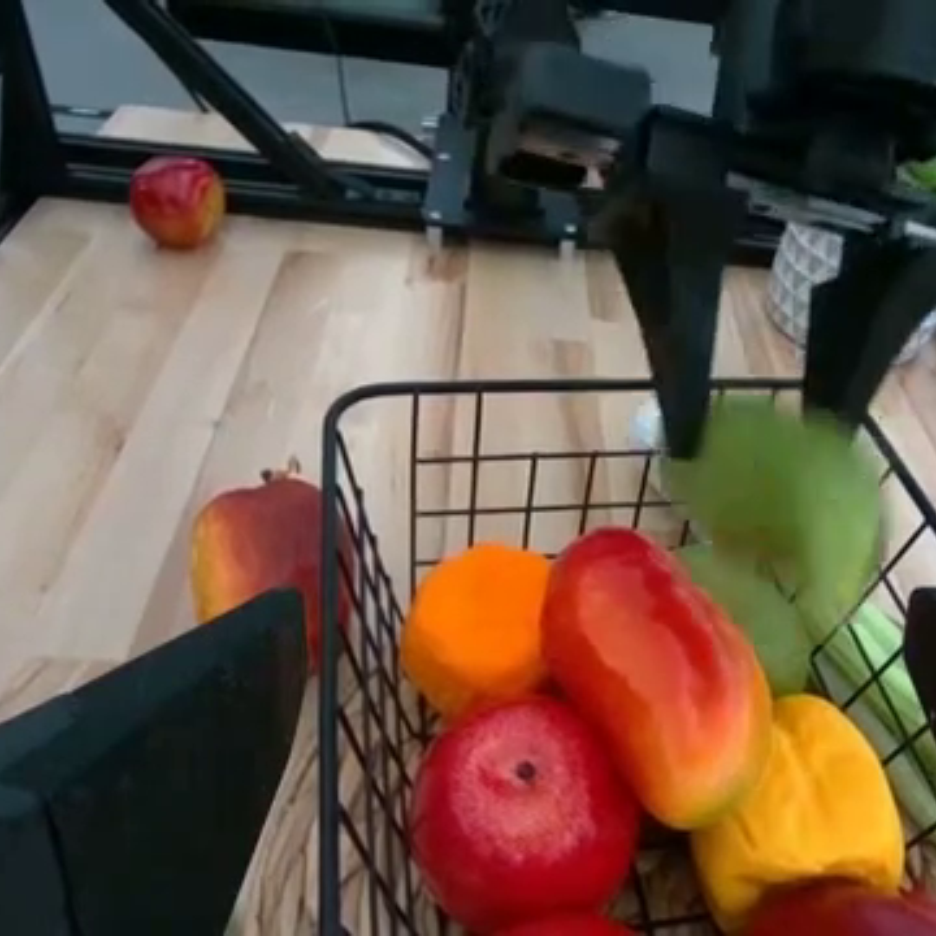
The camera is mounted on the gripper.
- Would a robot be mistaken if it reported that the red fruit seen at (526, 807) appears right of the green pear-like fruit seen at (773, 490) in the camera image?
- Yes
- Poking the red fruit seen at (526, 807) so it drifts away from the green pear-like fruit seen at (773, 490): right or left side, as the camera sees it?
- Right
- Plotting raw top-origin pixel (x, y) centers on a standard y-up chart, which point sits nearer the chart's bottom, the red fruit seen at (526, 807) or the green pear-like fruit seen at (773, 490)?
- The green pear-like fruit
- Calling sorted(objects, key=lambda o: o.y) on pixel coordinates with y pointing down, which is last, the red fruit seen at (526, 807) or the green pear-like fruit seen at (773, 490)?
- The red fruit
